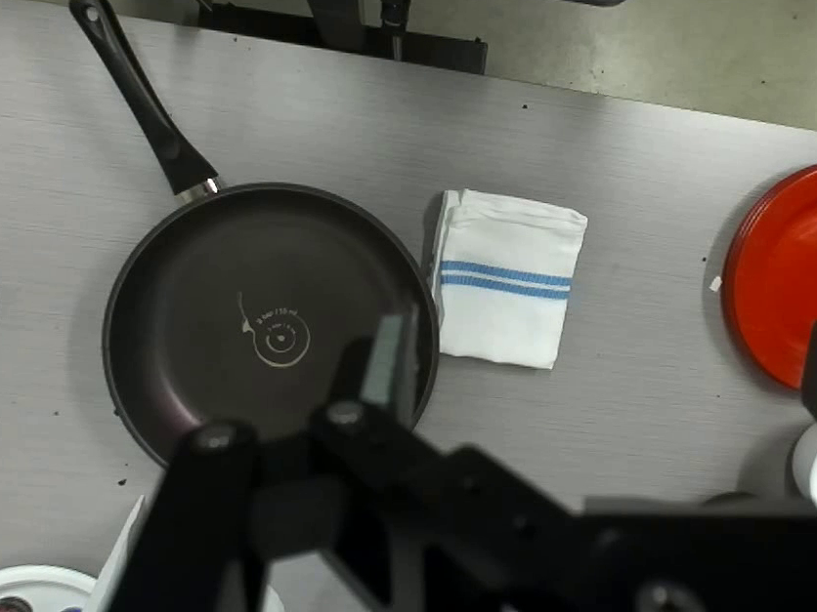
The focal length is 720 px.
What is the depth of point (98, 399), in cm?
70.9
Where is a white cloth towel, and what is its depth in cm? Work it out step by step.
Pixel: (507, 237)
Endpoints: (486, 360), (517, 198)
Span in pixels = sqrt((517 - 486)**2 + (360 - 198)**2) = 165 px
Physical span ~ 16.6 cm
Depth = focal length * physical span / span in pixels = 720 * 16.6 / 165 = 72.4 cm
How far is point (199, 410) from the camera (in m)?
0.694
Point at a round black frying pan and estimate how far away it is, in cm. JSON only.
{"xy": [264, 276], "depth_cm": 69.5}
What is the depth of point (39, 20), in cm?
67.4
